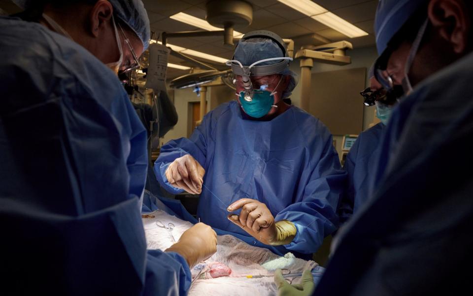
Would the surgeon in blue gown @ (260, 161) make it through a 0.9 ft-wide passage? no
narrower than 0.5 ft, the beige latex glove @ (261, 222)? yes
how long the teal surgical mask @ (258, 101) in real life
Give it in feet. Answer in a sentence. The actual length of the teal surgical mask @ (258, 101) is close to 0.6 ft.
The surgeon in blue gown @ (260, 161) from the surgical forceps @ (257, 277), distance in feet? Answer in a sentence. Taking depth into account, the surgeon in blue gown @ (260, 161) and the surgical forceps @ (257, 277) are 1.5 ft apart.
